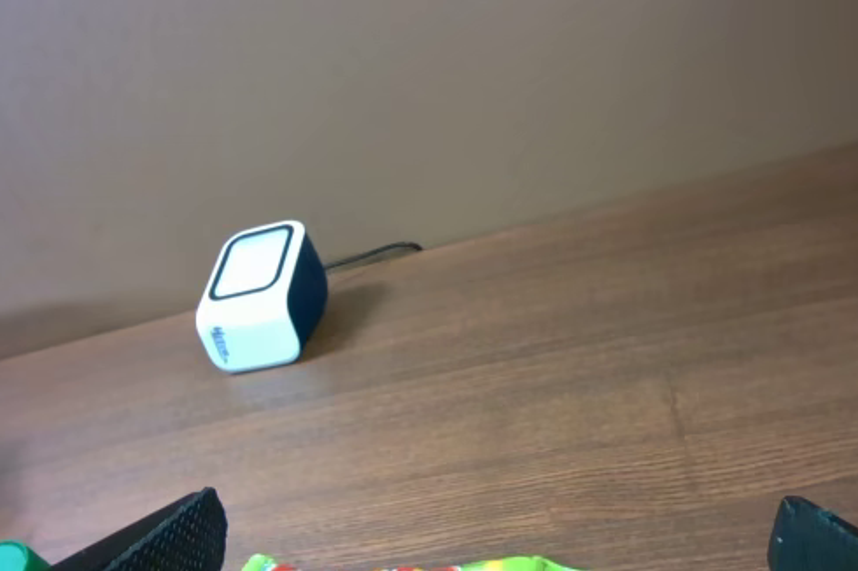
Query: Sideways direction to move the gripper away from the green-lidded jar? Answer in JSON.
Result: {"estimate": "right"}
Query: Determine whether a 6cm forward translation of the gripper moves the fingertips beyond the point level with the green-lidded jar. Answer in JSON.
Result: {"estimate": false}
